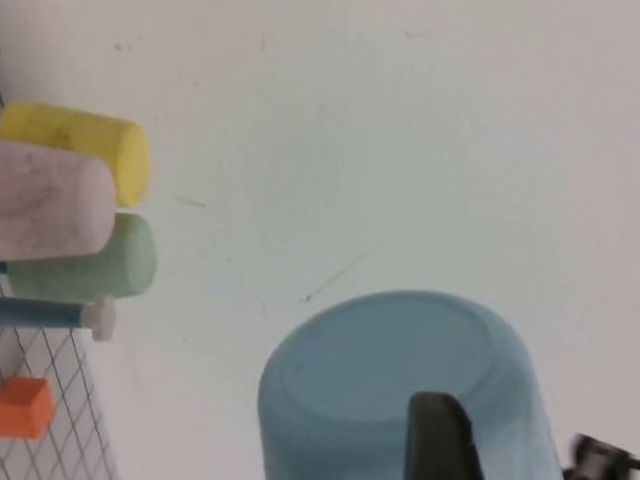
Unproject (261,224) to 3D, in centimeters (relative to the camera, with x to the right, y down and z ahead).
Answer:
(-5.6, -1.5, 73.6)

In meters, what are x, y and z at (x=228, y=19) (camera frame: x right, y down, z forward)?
(-0.073, -0.176, 0.619)

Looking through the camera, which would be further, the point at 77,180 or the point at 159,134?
the point at 159,134

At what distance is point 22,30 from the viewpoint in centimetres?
64.4

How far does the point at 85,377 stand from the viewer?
87.3 centimetres

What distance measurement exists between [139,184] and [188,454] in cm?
51.1

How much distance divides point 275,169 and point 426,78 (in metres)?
0.158

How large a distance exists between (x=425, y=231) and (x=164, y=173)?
249mm

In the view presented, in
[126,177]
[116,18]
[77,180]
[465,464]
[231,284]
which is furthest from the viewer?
[231,284]

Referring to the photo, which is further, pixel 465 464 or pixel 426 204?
pixel 426 204

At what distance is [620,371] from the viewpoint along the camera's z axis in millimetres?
801

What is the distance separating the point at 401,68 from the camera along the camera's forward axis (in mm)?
629

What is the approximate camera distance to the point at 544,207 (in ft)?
2.275

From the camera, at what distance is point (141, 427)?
3.075 ft

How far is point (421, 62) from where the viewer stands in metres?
0.625

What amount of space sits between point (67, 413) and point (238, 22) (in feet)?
1.543

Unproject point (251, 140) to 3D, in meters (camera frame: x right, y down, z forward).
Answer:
(-0.061, -0.089, 0.682)

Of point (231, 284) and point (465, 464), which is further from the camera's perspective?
point (231, 284)

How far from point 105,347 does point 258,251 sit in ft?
0.777

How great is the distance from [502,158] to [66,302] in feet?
1.241

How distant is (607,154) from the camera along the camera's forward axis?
0.657 meters

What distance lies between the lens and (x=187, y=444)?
0.944 metres

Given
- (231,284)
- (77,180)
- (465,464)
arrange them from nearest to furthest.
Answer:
(465,464) < (77,180) < (231,284)
